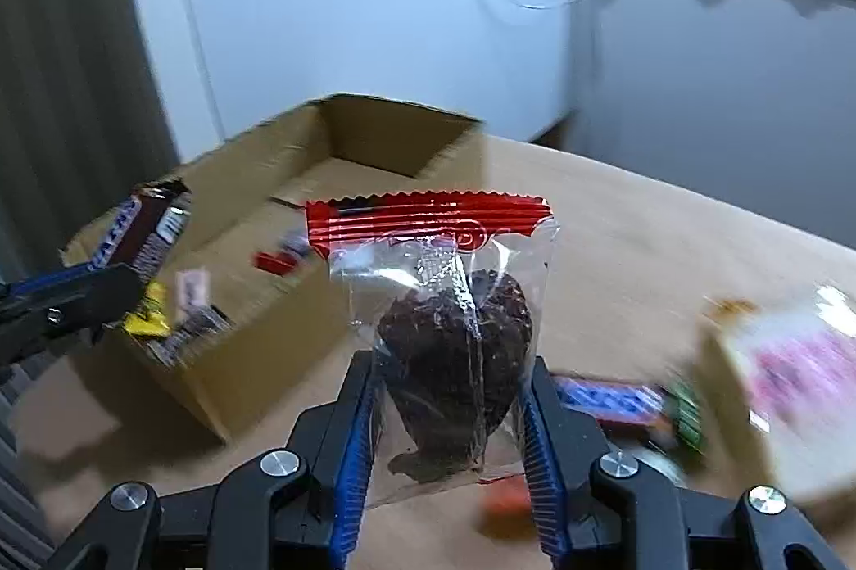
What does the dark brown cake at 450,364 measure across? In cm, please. I'd estimate 2.8 cm.
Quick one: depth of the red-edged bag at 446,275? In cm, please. Estimated at 10.2 cm.
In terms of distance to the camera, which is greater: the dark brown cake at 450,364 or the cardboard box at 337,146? I think the cardboard box.
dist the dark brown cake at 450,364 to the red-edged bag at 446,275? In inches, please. Approximately 0.7 in.
